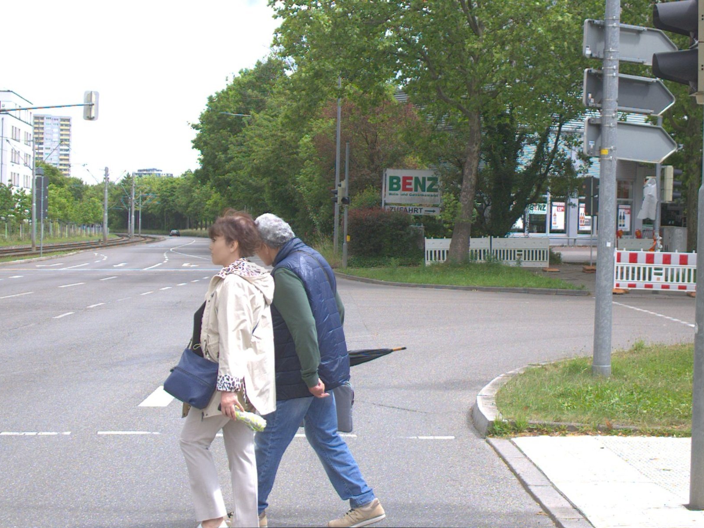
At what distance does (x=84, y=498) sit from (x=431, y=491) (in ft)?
6.84

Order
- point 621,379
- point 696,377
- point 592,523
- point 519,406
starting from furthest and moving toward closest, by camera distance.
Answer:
1. point 696,377
2. point 621,379
3. point 519,406
4. point 592,523

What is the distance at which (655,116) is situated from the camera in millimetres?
14610

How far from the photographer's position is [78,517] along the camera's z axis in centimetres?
806

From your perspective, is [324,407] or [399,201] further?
[399,201]

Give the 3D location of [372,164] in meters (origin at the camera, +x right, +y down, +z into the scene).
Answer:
(0.80, -3.86, 58.83)

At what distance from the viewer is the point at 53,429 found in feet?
37.2

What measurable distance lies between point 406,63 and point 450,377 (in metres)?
31.9

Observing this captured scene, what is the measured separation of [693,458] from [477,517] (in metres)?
2.61

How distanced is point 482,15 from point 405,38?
207 inches

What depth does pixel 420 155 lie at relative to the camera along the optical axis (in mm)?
52631

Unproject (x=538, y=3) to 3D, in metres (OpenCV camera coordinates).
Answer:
(4.85, -6.71, 39.16)

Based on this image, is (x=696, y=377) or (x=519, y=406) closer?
(x=519, y=406)

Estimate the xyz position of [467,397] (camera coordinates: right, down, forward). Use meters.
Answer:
(1.06, 1.22, 13.96)

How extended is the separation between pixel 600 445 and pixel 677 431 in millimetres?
701

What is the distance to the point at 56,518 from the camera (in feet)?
26.3

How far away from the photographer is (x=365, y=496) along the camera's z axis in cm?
761

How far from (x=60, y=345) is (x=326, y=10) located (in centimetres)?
2380

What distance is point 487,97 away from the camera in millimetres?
46797

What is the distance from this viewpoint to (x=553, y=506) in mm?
8349

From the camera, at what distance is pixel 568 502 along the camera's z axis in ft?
27.9

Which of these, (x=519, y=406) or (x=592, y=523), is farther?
(x=519, y=406)

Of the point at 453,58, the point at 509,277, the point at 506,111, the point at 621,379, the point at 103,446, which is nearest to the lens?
the point at 103,446
